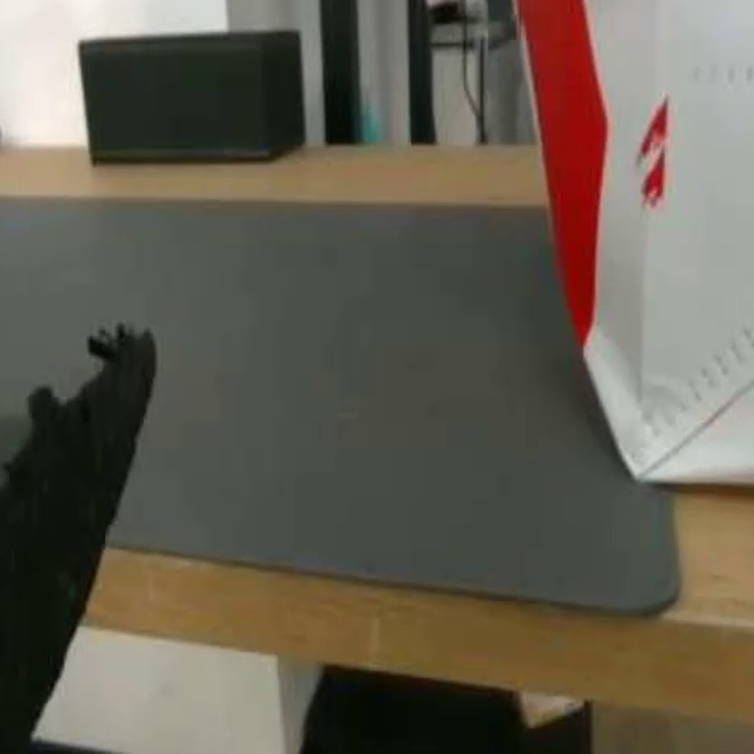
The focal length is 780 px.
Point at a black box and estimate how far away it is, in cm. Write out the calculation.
Position in the image: (217, 93)
Edges: (86, 102), (302, 93)
Apparent size = sqrt((302 - 86)**2 + (102 - 93)**2) = 216 px
Physical size ~ 22.3 cm
Depth = focal length * physical size / apparent size = 780 * 22.3 / 216 = 80.5 cm
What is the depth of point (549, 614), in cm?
21.2
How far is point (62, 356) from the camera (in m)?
0.388
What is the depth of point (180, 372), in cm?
36.1
